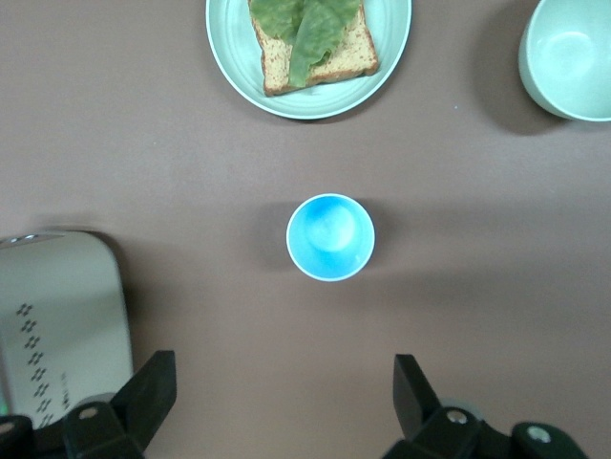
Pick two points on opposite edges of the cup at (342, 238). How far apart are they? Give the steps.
Actual span ≈ 8.1 cm
Opposite edges: (285, 238), (375, 238)
Span in pixels = 375 - 285 = 90 px
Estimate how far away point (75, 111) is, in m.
0.405
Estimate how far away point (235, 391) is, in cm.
43.9
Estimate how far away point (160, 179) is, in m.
0.410
